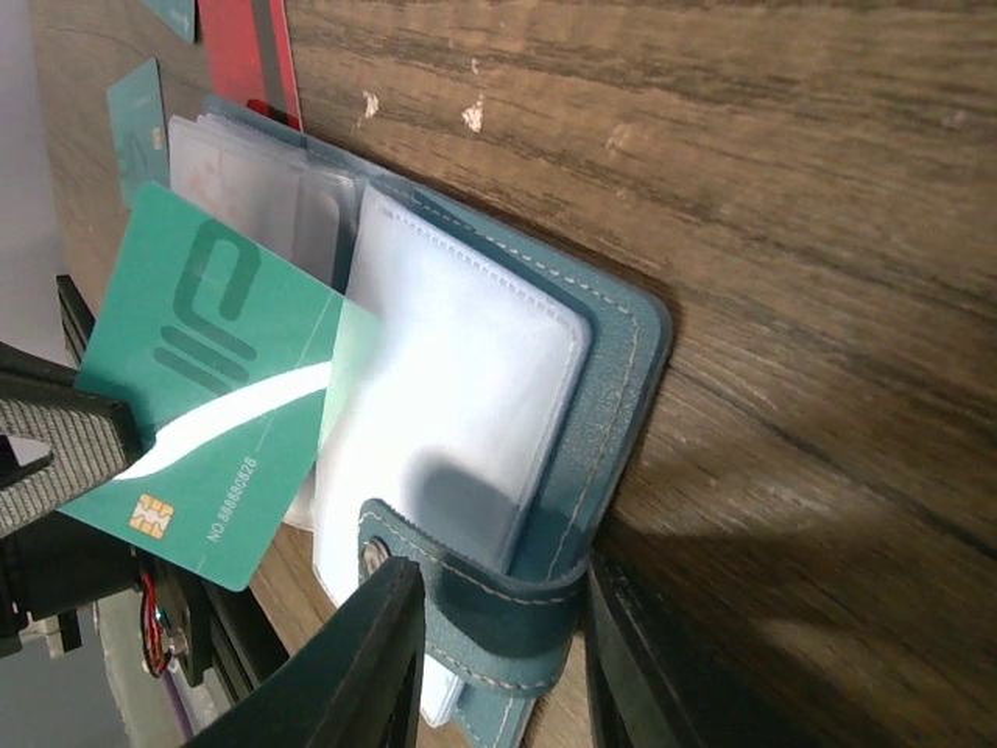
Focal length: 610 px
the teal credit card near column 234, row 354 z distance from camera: 12.8 centimeters
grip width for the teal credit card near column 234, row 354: 5.3 centimeters
